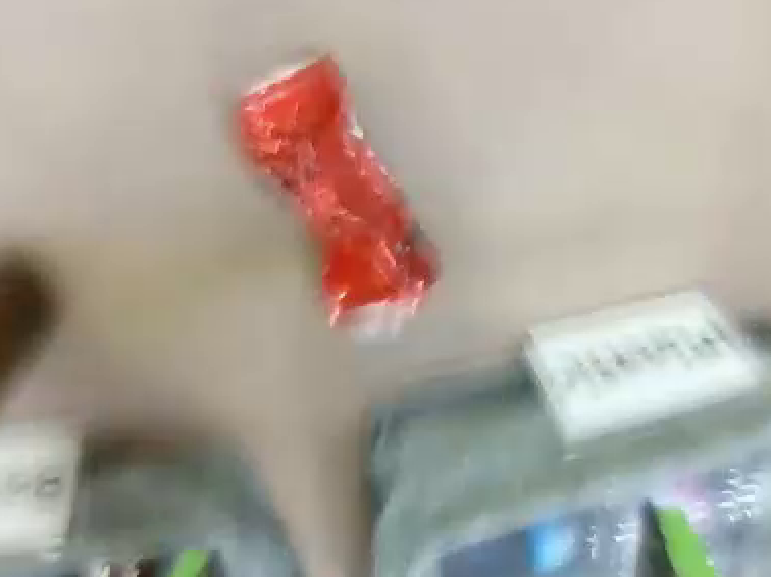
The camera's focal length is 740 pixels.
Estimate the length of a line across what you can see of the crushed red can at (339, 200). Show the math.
Actual size ≈ 12.7 cm
Edge pixels: (277, 73), (400, 322)
Apparent size = √((400 − 277)² + (322 − 73)²) = 278 px
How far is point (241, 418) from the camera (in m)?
0.392
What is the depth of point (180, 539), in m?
0.321
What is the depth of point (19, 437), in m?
0.372
